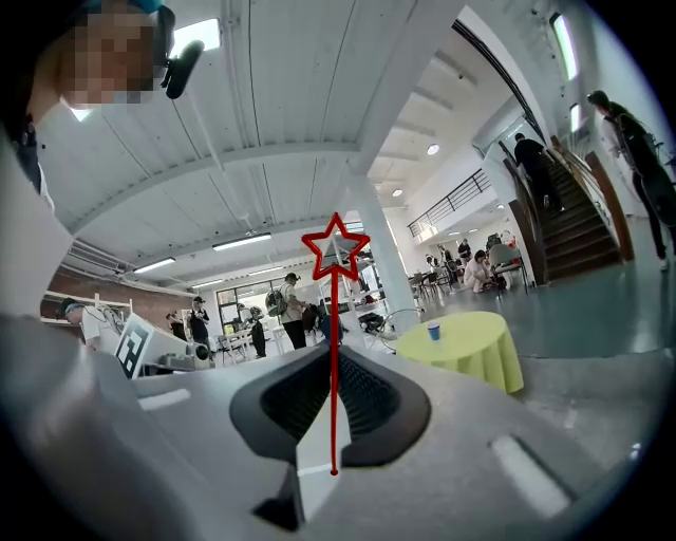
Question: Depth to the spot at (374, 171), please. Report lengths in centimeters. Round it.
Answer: The spot at (374, 171) has a depth from the camera of 673 centimeters.

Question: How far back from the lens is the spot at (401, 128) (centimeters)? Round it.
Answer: In this image, the depth of the spot at (401, 128) is roughly 460 centimeters.

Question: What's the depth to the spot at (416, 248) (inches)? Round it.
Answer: The spot at (416, 248) has a depth from the camera of 295 inches.

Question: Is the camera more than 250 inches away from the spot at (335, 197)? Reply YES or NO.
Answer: NO

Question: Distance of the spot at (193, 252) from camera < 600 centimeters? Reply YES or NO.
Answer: YES

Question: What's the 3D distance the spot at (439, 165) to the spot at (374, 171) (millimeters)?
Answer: The 3D distance between the spot at (439, 165) and the spot at (374, 171) comes to 2984 millimeters.

